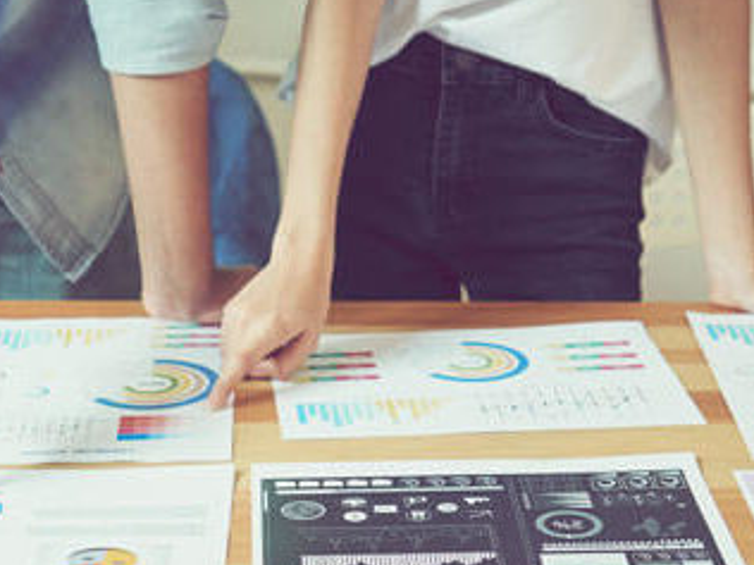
Input: Say which is nearer to the lens: the black infographic poster at x=492, y=532 or the surface at x=607, y=27.
Output: the black infographic poster at x=492, y=532
Input: Which is the closer of the two, the surface at x=63, y=151 or the surface at x=428, y=382?
Output: the surface at x=428, y=382
Input: From this vantage point, how far off is the surface at x=394, y=494? (in m)
Output: 1.40 m
Input: how far apart the surface at x=63, y=151 and the black infographic poster at x=492, y=532
(in m)
Output: 0.70 m
